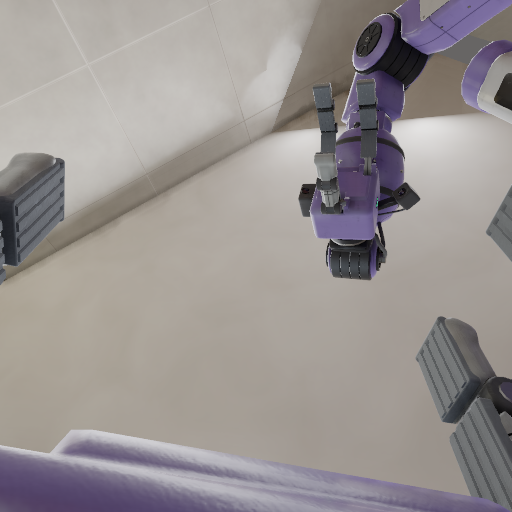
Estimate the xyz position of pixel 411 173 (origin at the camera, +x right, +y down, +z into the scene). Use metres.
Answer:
(0.721, -0.382, 2.144)

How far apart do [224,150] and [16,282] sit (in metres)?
1.28

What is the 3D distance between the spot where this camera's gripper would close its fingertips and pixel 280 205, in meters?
2.09

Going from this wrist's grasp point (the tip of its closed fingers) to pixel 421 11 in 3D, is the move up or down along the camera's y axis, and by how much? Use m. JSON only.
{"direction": "up", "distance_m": 0.340}

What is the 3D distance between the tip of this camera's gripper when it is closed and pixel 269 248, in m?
1.91

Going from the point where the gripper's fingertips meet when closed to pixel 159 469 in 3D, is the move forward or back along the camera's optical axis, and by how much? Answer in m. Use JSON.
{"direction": "back", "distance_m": 0.109}

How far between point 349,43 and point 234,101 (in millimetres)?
744

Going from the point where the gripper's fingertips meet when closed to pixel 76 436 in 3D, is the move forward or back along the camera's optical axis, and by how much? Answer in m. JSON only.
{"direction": "back", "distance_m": 0.106}

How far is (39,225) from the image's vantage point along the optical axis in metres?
0.13

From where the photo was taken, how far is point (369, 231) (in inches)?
23.26

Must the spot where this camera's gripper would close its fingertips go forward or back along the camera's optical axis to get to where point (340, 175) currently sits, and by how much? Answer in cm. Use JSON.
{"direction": "forward", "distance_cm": 46.5}

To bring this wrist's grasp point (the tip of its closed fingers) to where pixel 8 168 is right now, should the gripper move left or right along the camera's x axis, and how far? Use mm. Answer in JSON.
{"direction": "left", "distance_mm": 71}

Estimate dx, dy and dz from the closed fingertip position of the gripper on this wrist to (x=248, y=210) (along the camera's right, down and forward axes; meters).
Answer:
(-0.041, -0.215, 2.108)

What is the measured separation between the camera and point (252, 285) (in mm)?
1939

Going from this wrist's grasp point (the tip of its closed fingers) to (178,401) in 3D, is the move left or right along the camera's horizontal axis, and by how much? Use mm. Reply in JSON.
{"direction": "left", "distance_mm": 284}

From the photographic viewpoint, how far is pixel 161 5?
1982 mm

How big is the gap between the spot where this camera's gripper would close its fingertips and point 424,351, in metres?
0.07

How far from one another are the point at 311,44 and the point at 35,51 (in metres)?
1.35

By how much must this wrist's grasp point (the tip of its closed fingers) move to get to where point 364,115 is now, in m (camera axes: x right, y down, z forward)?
(0.134, -0.172, 0.443)

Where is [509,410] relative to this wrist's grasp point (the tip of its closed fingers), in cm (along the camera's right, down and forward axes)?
(6.6, 5.0, -1.9)
